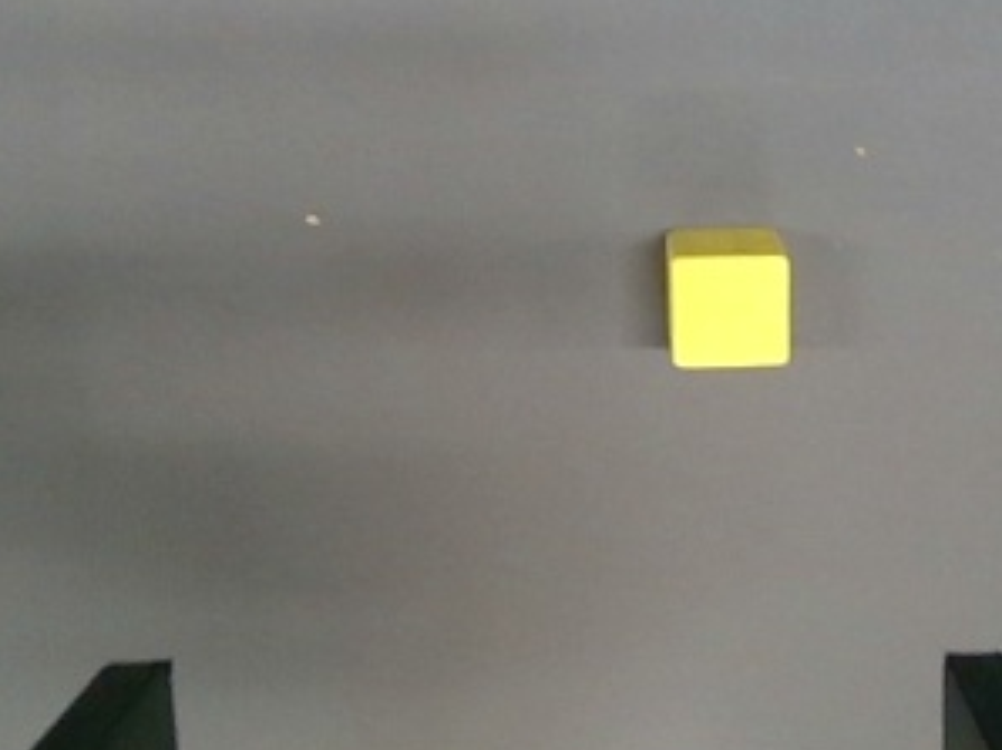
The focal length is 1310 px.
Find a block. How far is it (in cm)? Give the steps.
Position in the image: (724, 301)
Edges: (727, 230), (727, 368)
Span in the image = 368 - 230 = 138 px
Physical span: about 6.0 cm
Depth = focal length * physical span / span in the image = 1310 * 6.0 / 138 = 57.0 cm
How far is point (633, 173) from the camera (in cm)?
58.4
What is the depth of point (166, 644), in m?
0.635
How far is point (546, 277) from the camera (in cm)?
59.4
